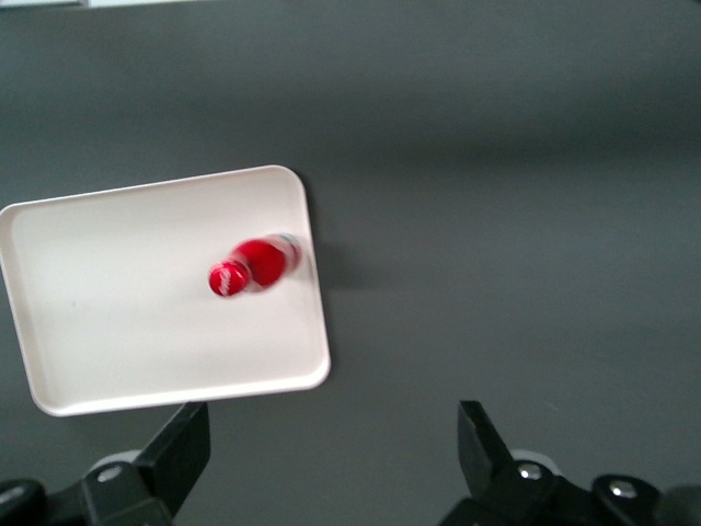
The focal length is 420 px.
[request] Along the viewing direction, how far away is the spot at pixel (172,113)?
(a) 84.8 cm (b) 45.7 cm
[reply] (b)
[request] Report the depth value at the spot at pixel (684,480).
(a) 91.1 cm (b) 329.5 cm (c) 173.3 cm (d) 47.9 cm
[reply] (d)
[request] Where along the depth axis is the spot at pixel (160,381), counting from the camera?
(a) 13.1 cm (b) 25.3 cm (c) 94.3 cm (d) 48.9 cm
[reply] (d)
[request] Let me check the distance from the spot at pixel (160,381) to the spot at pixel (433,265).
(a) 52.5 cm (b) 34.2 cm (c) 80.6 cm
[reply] (b)
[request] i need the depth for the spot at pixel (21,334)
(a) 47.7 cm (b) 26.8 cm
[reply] (a)
